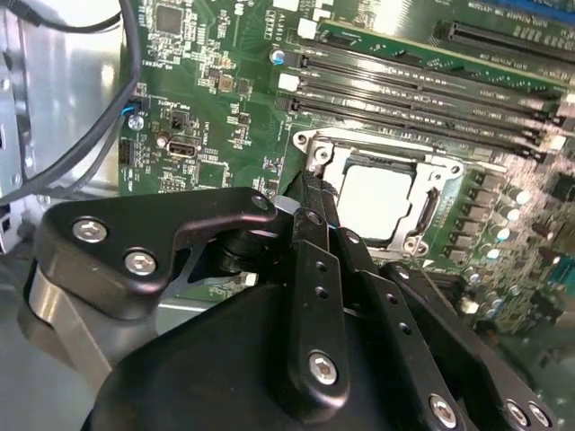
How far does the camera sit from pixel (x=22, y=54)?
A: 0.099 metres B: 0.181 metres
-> B: 0.181 metres
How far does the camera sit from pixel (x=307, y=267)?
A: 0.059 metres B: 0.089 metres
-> B: 0.089 metres
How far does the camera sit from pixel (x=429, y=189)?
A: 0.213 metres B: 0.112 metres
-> A: 0.213 metres
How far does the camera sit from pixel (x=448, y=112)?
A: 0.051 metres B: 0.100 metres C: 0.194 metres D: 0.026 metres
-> C: 0.194 metres
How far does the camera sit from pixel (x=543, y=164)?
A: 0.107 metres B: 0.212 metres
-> B: 0.212 metres
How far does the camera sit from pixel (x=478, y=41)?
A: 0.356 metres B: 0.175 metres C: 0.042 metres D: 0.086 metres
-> B: 0.175 metres
